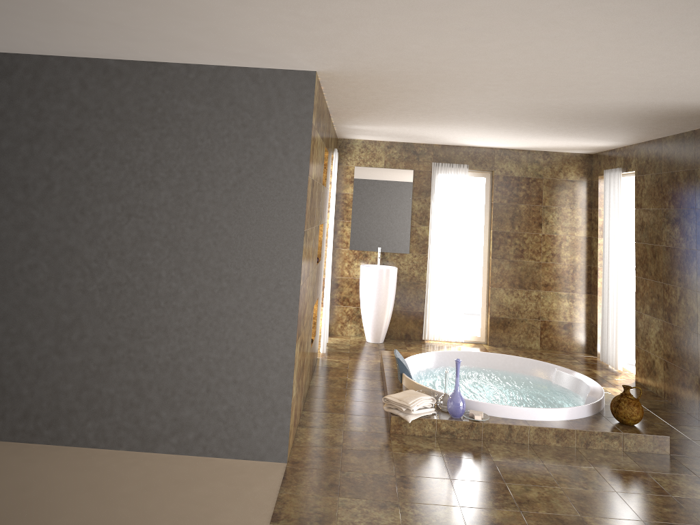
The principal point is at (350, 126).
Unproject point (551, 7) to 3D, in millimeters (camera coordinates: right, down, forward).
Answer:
(863, -512, 2532)

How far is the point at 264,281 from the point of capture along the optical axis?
3830mm

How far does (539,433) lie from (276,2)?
360 centimetres

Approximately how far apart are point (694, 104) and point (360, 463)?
3398 mm

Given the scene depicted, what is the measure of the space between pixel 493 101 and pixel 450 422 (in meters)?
2.41

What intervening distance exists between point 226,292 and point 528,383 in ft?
10.8

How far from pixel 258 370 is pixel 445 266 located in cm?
421

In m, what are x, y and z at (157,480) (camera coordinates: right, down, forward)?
(-1.09, 2.00, 3.35)

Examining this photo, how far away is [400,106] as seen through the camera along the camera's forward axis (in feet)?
17.0

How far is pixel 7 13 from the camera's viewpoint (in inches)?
124

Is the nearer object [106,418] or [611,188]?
[106,418]

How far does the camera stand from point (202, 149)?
3.95 metres

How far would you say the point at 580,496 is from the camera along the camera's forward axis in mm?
3480

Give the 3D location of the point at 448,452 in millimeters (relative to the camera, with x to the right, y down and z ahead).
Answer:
(668, 2207, 3996)

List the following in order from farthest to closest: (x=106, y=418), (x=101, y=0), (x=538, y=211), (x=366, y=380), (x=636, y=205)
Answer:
(x=538, y=211) > (x=636, y=205) > (x=366, y=380) > (x=106, y=418) > (x=101, y=0)

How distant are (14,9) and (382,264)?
5522 mm

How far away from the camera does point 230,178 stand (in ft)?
12.9

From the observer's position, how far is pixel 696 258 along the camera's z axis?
520 centimetres

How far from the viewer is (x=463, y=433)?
4.26 m

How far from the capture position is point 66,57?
4.06 meters

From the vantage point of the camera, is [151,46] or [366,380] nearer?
[151,46]

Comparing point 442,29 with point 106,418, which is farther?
point 106,418

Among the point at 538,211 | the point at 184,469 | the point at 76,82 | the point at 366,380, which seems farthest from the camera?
the point at 538,211
